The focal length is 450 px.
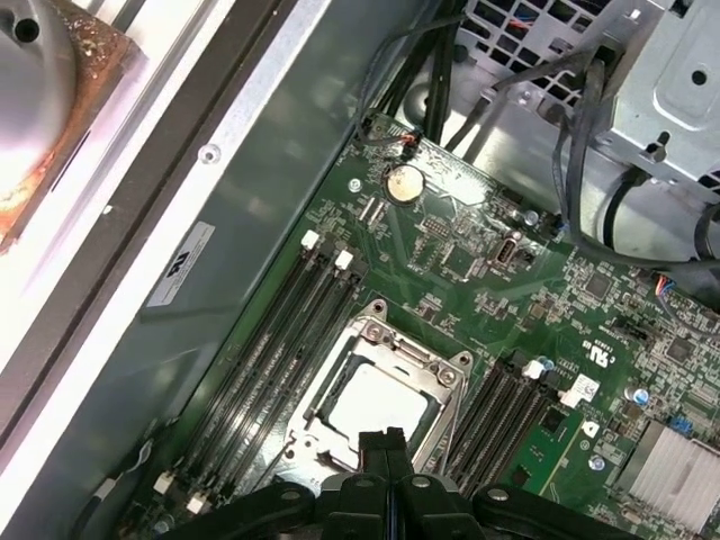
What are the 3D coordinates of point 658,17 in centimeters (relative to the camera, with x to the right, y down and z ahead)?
(11.9, -10.2, 17.4)

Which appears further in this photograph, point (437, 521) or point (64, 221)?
point (64, 221)

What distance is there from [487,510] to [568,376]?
167mm

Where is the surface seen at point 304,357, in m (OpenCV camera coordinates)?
(-0.029, 0.045, 0.245)

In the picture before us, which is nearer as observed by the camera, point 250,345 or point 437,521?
point 437,521

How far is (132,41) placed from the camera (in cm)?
26.7

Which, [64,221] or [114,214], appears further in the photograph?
[64,221]

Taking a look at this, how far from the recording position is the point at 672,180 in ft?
0.58

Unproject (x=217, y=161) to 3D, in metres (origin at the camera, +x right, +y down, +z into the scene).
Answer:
(-0.031, -0.025, 0.100)

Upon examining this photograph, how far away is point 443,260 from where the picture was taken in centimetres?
25.0

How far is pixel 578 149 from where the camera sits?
19.0 cm

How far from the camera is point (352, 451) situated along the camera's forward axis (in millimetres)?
238

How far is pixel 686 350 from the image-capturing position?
0.25 meters

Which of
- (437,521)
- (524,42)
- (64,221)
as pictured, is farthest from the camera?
(64,221)

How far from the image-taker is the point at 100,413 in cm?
14.6

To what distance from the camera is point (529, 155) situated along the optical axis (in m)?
0.27

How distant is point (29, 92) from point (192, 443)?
0.694 feet

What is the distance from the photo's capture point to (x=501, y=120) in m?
0.27

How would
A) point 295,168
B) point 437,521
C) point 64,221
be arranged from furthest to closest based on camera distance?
point 64,221, point 295,168, point 437,521

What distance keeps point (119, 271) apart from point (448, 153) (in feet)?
0.65

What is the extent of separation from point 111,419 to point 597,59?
24.6 centimetres

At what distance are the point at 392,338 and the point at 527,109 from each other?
0.524ft

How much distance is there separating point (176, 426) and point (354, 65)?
0.678 feet
